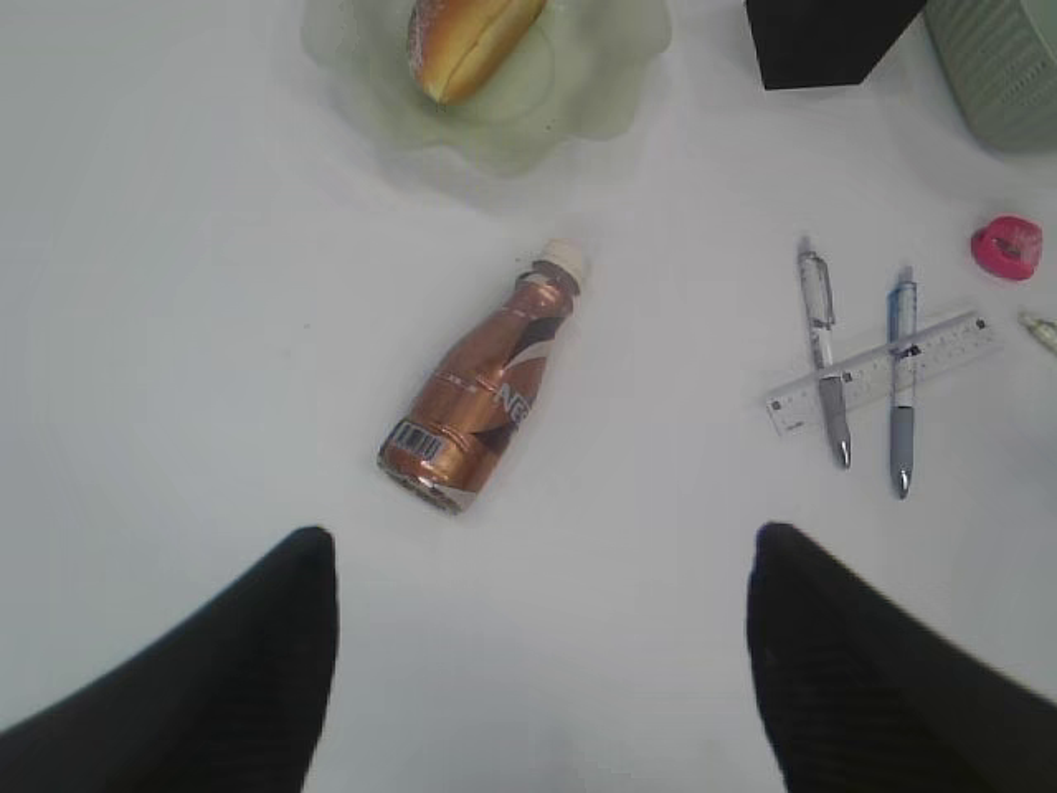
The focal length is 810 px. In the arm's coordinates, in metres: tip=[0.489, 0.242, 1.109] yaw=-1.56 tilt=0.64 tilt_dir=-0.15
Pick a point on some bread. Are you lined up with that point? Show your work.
Bread: pixel (459, 40)
Spot straight below the gripper: (462, 587)
Gap right in the image ≈ -0.013 m
Gap up in the image ≈ 0.309 m
Image right, in the arm's axes = (cos(yaw), sin(yaw)) = (cos(-1.56), sin(-1.56)) = (0.011, -1.000)
Image up, in the arm's axes = (-sin(yaw), cos(yaw)) = (1.000, 0.011)
Move = gap right × image right + gap up × image up = -0.013 × (0.011, -1.000) + 0.309 × (1.000, 0.011) = (0.309, 0.016) m
Goal = tip + move = (0.489, 0.242) + (0.309, 0.016) = (0.798, 0.258) m
Length of the move = √(0.309² + 0.016²) = 0.309 m
Lined up (within 0.02 m)? 0.309 ≥ 0.02, so no
